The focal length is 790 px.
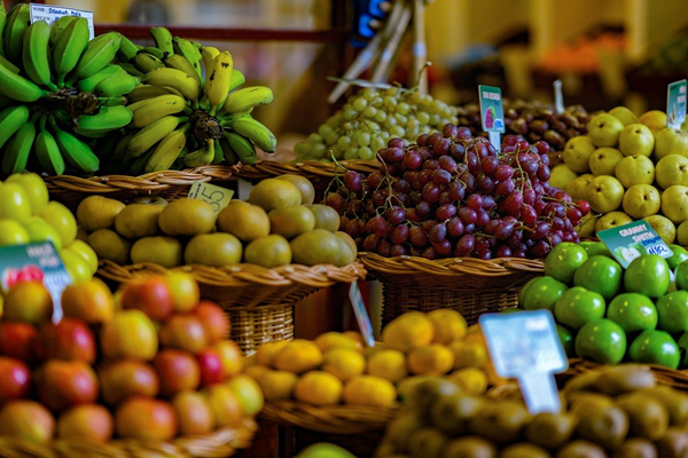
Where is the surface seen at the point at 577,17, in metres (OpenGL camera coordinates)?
(1.76, 1.60, -6.00)

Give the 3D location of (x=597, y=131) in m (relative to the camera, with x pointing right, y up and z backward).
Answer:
(0.77, 0.30, -2.41)

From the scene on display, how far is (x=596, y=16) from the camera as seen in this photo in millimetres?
5961

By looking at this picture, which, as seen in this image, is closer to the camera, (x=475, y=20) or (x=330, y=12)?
(x=330, y=12)

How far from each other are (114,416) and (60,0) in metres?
3.24

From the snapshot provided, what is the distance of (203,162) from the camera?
2002mm

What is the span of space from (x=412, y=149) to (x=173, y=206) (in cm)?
71

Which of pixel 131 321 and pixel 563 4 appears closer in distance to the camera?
pixel 131 321

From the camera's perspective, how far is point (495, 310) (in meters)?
1.93

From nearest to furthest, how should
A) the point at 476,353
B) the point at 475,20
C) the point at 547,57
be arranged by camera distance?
the point at 476,353, the point at 547,57, the point at 475,20

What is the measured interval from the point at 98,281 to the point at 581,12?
5423 mm

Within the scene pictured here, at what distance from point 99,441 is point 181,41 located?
56.7 inches

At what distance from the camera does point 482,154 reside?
194 centimetres

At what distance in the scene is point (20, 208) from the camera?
54.7 inches

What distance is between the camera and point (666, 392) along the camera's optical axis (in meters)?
1.21

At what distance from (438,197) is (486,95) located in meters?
0.48

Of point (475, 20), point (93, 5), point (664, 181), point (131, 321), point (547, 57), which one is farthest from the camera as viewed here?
point (475, 20)

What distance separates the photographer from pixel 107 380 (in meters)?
1.09

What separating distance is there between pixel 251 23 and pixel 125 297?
339 cm

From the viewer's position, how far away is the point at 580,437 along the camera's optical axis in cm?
110

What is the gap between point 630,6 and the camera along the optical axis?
5.29 metres

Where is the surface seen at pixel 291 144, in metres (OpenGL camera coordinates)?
(-0.24, 0.39, -3.68)

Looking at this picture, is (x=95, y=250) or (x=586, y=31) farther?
(x=586, y=31)
